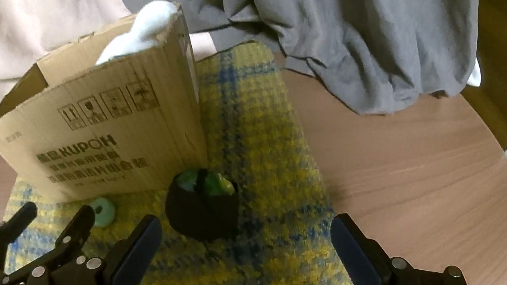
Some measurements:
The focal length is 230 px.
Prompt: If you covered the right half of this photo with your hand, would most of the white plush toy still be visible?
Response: yes

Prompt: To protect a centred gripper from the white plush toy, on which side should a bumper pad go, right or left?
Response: left

